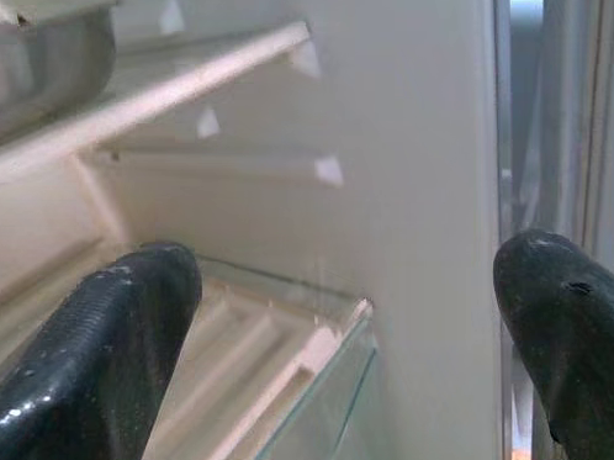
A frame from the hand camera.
Prompt: What's the depth to the point at [41, 127]? Tell me briefly.
Response: Looks like 0.179 meters.

Prompt: distance from the point at [604, 52] to the point at [358, 163]? Tell me briefly.
Response: Somewhere around 0.123 meters.

Prompt: Judging by depth only, is the point at [358, 163] nearer to the viewer than the point at [604, 52]? (Y/N)
Response: N

